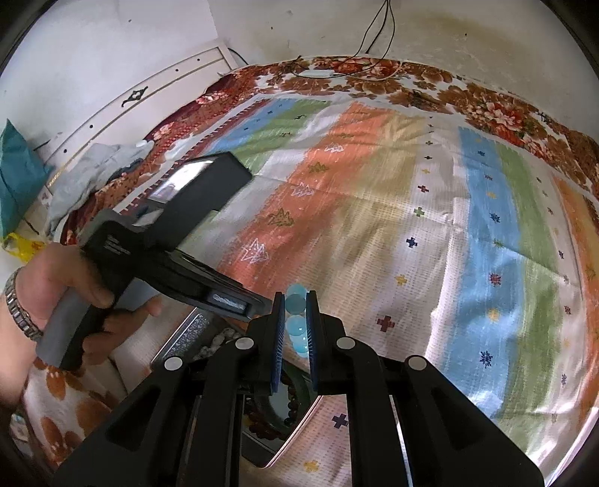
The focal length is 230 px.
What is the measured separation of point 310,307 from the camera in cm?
10.6

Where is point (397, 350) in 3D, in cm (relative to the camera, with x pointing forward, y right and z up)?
(20.9, 10.3, -11.0)

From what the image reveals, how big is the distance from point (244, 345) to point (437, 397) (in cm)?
6.9

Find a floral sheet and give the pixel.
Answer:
(486, 109)

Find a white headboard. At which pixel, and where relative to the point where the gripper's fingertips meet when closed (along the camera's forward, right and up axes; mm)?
[149,93], offset (567, -668, 714)

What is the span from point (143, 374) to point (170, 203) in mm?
257

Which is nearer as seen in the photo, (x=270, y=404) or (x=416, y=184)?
(x=270, y=404)

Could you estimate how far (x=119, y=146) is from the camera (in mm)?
648

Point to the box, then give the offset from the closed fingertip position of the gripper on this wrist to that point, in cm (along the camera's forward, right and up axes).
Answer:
(187, 330), offset (6.7, -11.1, -4.7)

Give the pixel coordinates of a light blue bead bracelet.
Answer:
(295, 324)

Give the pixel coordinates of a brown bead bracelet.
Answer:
[288, 408]

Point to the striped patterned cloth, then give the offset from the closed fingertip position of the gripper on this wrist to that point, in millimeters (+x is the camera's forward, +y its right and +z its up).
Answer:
(393, 209), offset (190, 140, 90)

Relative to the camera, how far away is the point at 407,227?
0.298 meters

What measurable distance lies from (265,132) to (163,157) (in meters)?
0.332

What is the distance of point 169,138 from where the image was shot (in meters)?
0.645

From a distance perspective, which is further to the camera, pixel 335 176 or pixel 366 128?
pixel 366 128

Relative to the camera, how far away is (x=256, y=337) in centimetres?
8.5

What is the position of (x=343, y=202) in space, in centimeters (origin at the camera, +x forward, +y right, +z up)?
(34.7, 6.9, 6.6)

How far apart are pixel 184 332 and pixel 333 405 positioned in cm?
16.4

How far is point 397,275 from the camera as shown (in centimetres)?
26.3

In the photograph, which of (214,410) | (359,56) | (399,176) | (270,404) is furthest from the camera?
(359,56)

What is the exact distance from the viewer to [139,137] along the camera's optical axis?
72.0 centimetres

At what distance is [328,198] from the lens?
1.174ft
